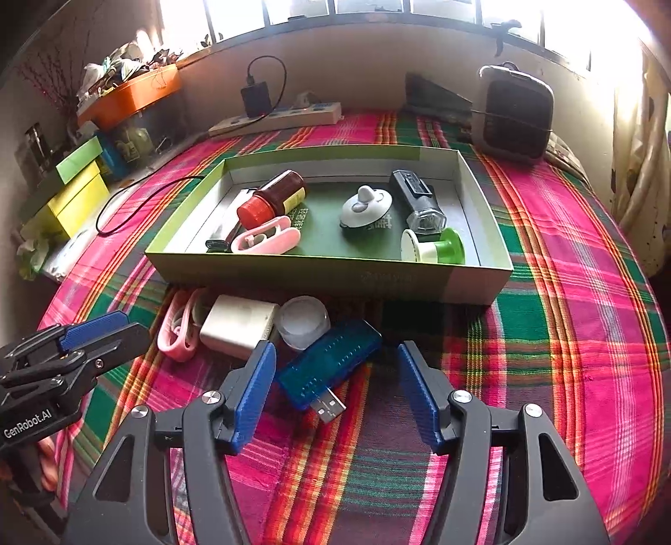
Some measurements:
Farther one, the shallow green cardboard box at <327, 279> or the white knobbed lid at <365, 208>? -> The white knobbed lid
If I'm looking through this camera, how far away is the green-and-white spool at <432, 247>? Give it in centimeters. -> 13.6 cm
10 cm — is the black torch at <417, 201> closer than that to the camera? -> No
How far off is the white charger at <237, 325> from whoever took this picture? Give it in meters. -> 0.128 m
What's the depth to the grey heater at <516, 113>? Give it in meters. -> 0.210 m
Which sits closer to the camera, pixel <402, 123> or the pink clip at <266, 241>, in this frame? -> The pink clip at <266, 241>
